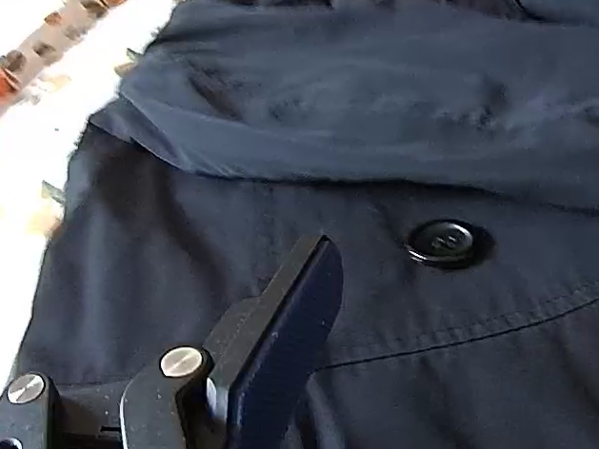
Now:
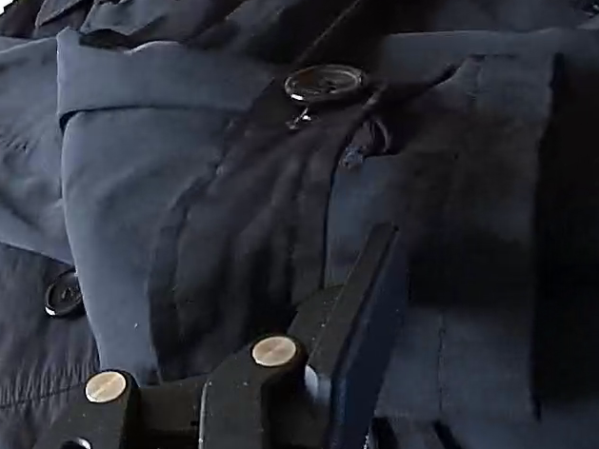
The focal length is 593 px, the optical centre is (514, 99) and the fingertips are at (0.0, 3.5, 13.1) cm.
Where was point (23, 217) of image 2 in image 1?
[313, 167]
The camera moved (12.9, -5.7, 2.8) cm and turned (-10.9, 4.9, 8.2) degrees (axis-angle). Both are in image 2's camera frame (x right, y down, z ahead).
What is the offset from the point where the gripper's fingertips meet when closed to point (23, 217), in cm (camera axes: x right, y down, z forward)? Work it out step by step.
Match in image 1: (313, 167)
Lens distortion: too large to triangulate
Depth ~ 19.0 cm
Right of the camera ~ -21.7 cm
Down from the camera ~ 5.2 cm
Offset = (right, down, depth) - fingertips = (-21.7, 5.2, 19.0) - (0.0, 3.5, 13.1) = (-21.7, 1.7, 5.9) cm
Would closing now pinch that exact spot? no
